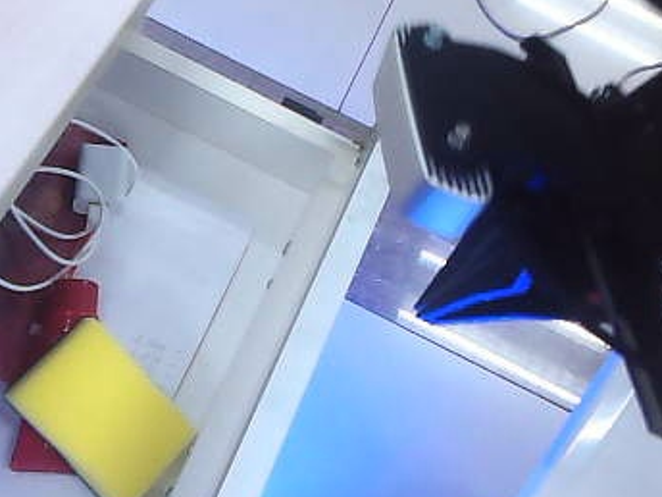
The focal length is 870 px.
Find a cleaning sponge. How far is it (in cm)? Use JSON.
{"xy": [101, 413], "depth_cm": 53.7}
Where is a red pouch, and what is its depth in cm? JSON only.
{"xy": [50, 318], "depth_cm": 58.6}
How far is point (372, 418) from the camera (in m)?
1.22
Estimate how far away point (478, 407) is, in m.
1.26
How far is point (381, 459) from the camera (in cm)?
119.7
